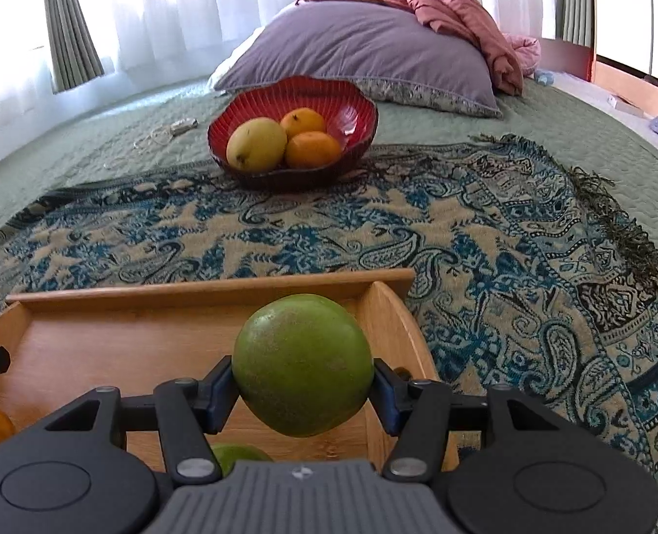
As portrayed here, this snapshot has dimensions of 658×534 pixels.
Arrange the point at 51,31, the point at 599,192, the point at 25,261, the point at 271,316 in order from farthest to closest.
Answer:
1. the point at 51,31
2. the point at 599,192
3. the point at 25,261
4. the point at 271,316

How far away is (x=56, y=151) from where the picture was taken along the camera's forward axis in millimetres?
806

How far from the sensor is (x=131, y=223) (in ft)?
1.23

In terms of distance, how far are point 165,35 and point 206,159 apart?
1.20 m

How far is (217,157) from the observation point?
1.332 ft

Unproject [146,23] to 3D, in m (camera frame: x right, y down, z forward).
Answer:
(-0.766, -1.073, 1.170)

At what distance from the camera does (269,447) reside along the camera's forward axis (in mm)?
173

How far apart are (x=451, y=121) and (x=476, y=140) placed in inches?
4.45

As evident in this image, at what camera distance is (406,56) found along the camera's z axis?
653 mm

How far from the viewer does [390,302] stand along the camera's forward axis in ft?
0.72

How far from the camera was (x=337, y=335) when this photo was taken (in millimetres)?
114

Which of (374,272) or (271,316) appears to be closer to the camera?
(271,316)

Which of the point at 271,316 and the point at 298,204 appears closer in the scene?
the point at 271,316

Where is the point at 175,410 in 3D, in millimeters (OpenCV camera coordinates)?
(-36, 34, 75)

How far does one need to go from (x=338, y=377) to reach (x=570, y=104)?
1.00 m

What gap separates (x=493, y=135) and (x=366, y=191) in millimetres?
315

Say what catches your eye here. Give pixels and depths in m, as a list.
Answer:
- red ribbed bowl [357,107]: 0.444 m
- yellow fruit [257,143]: 0.390 m
- pink blanket [454,14]: 0.694 m
- patterned blue throw [454,238]: 0.312 m
- large green fruit [303,363]: 0.108 m
- purple pillow [357,48]: 0.685 m

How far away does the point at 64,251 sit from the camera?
34.8 centimetres
